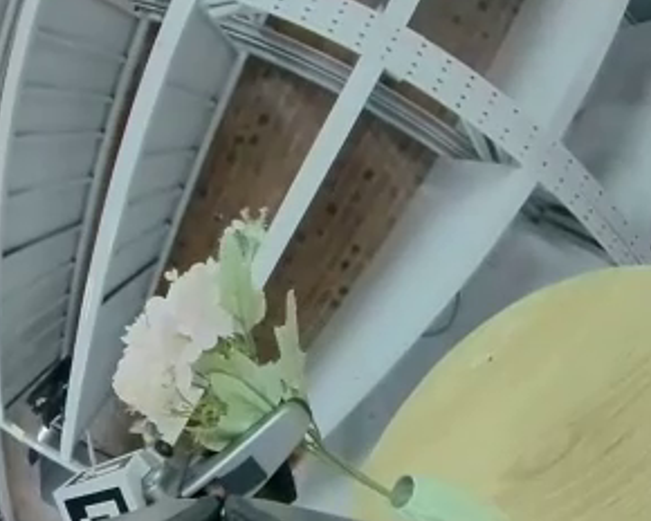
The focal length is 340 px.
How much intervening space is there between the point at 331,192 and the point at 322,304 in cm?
50.5

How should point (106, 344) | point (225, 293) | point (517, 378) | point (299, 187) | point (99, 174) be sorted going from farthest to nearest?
point (99, 174) → point (106, 344) → point (299, 187) → point (517, 378) → point (225, 293)

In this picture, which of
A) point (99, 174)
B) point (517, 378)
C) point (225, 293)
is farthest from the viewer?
point (99, 174)

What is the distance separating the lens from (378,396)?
1.62 metres

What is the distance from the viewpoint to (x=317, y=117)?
1.38 metres

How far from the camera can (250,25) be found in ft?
3.92

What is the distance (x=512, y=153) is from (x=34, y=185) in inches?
56.84

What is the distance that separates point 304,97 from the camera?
135.3cm

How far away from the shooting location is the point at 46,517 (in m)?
2.50

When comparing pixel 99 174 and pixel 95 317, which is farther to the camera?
pixel 99 174

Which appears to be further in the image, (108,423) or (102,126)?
(108,423)

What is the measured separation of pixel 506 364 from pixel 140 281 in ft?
4.51

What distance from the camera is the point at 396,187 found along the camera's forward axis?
145.8 centimetres

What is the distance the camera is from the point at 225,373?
21.2 cm

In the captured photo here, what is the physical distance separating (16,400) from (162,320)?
6.248 feet

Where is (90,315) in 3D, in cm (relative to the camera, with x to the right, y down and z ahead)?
(-72.7, 14.8, 88.4)

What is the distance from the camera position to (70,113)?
100.5 cm

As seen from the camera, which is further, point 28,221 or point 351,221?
point 351,221

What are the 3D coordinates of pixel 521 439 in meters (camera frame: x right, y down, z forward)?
(0.210, 0.167, 0.309)

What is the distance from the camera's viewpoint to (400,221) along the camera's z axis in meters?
1.45

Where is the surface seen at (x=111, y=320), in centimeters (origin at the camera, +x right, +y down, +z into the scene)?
(-80.7, 20.3, 110.2)

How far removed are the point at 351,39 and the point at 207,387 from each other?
76.6 cm

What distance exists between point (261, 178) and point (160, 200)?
43.9cm
